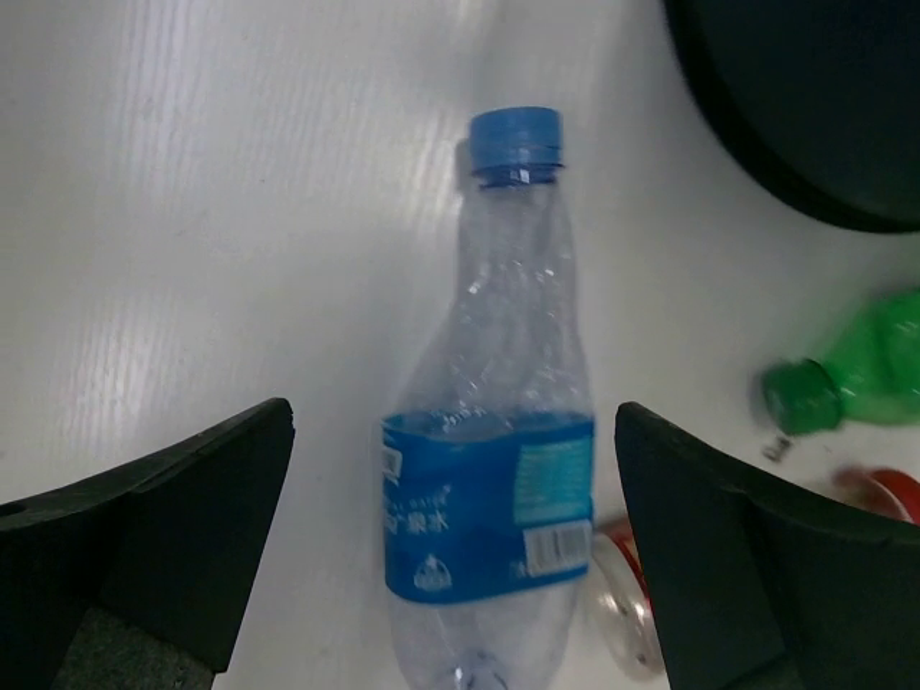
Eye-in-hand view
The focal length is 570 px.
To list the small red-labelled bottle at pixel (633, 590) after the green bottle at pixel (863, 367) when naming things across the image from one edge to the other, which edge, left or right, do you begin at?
right
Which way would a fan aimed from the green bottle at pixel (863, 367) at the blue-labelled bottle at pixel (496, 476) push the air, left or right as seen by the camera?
left
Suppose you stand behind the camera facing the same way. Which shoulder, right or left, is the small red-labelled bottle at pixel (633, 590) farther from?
left
